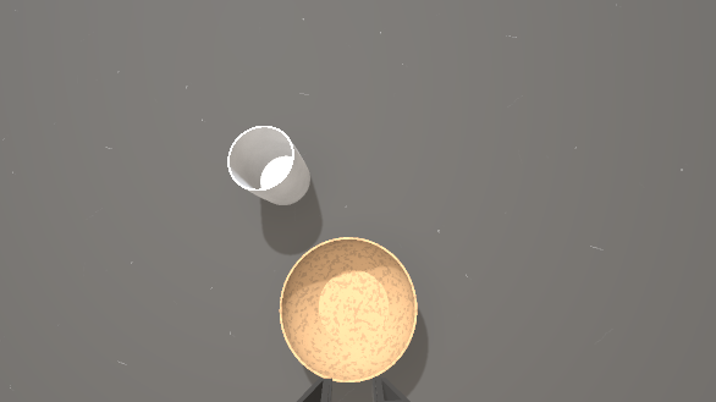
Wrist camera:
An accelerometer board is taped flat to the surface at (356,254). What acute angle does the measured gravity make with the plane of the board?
around 37 deg
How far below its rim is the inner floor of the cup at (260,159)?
around 5.9 centimetres
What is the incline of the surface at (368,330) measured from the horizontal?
around 1 deg
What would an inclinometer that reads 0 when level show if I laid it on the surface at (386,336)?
around 48 deg
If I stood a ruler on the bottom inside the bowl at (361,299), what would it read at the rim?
around 3.3 centimetres
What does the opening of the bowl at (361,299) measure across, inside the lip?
around 9.6 centimetres
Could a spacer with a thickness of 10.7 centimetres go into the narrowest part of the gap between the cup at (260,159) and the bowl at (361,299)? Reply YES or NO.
NO
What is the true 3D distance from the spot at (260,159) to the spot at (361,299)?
around 14.5 centimetres
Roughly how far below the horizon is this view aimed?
around 75 deg
